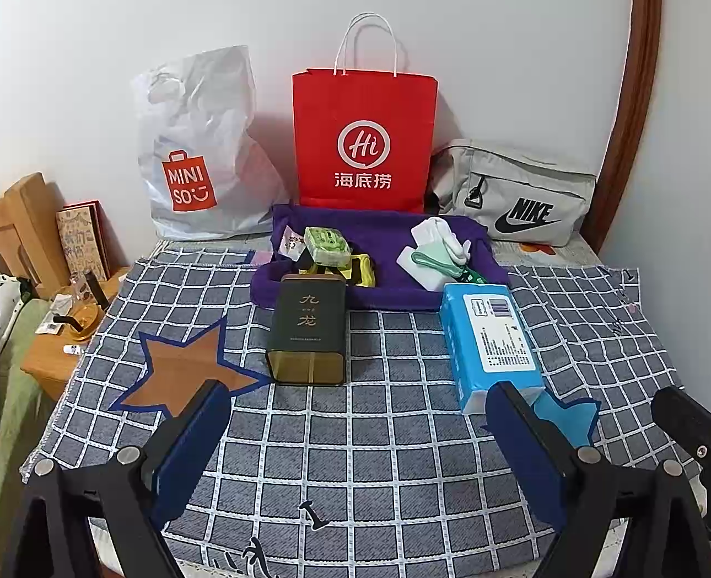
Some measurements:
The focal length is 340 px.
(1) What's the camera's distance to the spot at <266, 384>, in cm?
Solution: Somewhere near 35.9 cm.
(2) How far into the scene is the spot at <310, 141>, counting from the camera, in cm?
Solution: The depth is 51.7 cm.
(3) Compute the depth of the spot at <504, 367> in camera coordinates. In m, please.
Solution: 0.322 m or so.
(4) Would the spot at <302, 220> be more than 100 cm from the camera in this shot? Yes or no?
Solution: no
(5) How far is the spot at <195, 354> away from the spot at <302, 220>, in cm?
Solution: About 30.3 cm apart.
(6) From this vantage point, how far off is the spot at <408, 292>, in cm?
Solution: It's roughly 43.5 cm from the lens.
